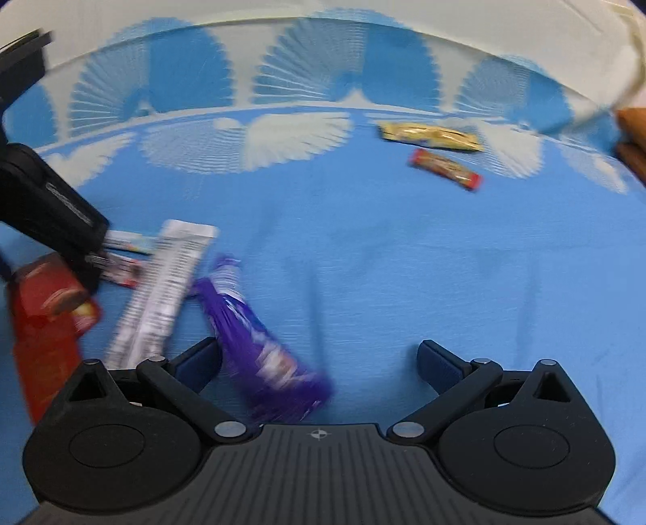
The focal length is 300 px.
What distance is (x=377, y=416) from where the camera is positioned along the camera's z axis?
0.122 meters

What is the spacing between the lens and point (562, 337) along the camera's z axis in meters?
0.145

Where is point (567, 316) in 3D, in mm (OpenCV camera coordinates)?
(170, 32, 156)

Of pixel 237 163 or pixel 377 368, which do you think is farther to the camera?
pixel 237 163

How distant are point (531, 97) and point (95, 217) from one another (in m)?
0.609

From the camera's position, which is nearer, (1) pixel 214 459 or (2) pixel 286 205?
(1) pixel 214 459

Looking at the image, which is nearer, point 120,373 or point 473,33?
point 120,373

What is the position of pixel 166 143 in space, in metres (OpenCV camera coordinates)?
(-0.183, -0.150, 0.303)

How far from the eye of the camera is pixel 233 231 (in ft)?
0.660

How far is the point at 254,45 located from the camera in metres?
0.304

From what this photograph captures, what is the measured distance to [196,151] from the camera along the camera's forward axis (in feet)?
0.939

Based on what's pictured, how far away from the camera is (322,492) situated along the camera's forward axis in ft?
0.130

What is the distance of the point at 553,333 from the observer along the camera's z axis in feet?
0.483

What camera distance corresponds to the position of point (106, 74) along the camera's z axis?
27.6cm

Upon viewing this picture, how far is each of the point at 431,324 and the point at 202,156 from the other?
0.264 m

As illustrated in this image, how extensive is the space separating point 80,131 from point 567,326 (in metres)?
0.603

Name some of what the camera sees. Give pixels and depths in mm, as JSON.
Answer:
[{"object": "blue cloth", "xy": [403, 250], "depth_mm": 192}]

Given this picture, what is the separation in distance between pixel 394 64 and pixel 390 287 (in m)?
0.345
